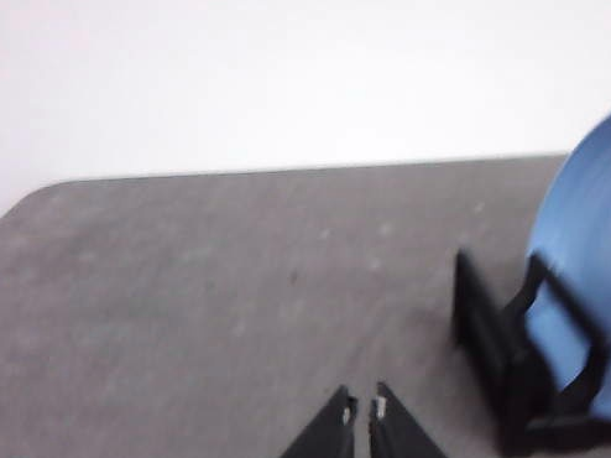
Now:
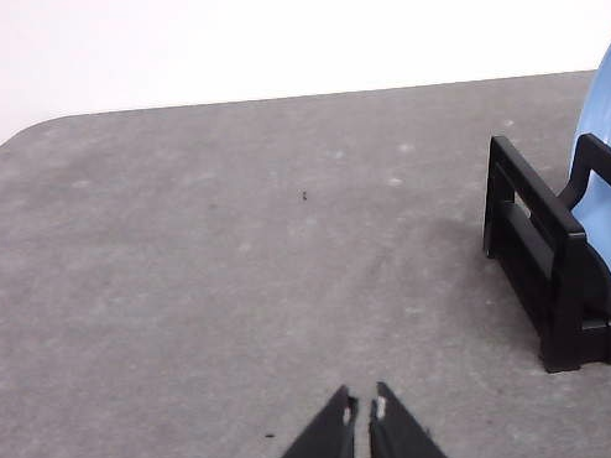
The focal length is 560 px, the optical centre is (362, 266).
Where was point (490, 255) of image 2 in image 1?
[455, 347]
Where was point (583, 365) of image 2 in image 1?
[531, 455]
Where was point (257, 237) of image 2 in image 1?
[252, 318]
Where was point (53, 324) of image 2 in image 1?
[69, 403]
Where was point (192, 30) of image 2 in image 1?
[193, 109]
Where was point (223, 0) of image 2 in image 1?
[223, 85]
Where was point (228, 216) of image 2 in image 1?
[225, 295]
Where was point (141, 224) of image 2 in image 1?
[145, 302]
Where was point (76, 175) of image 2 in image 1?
[82, 246]
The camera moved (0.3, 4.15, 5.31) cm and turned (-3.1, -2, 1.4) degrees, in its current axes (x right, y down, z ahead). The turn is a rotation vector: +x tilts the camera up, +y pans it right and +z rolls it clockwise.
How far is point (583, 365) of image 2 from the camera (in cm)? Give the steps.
Match in image 1: (531, 455)
Lens distortion: small
Without the rotation = (531, 455) rotated by (3.1, 2, -1.4) degrees = (554, 419)
Disparity in y = 419 - 365 = 54 px
Pixels from centre = 419 - 266 = 153 px
Depth = (focal length · move down - pixels from centre · move ahead) / disparity = (560 · 4.15 - 153 · 5.31) / 54 = (2324 - 812.43) / 54 = 1511.57 / 54 = 28.0 cm
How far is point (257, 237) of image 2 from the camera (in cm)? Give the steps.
Match in image 1: (252, 318)
Lens distortion: small
Without the rotation = (252, 318) rotated by (3.1, 2, -1.4) degrees = (273, 290)
Disparity in y = 290 - 237 = 53 px
Pixels from centre = 290 - 266 = 24 px
Depth = (focal length · move down - pixels from centre · move ahead) / disparity = (560 · 4.15 - 24 · 5.31) / 53 = (2324 - 127.44) / 53 = 2196.56 / 53 = 41.4 cm
